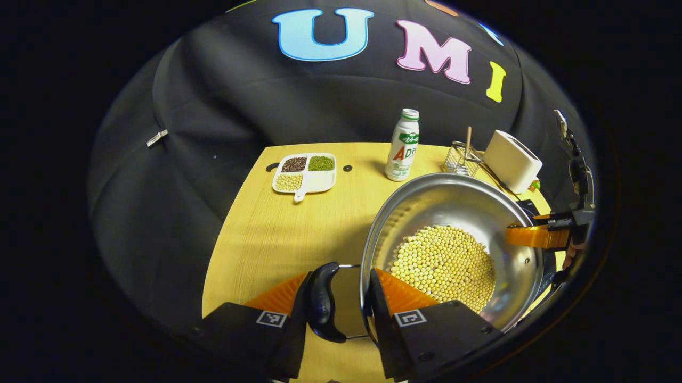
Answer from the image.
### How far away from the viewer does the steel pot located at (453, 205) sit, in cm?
About 21.5 cm from the camera.

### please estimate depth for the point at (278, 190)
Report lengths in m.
That's 0.379 m.

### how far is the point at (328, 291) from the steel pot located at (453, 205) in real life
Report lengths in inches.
That's roughly 8.6 in.

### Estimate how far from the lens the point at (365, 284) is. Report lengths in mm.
Depth: 108 mm.

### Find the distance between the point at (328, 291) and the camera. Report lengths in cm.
10.7 cm.

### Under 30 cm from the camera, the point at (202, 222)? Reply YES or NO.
NO

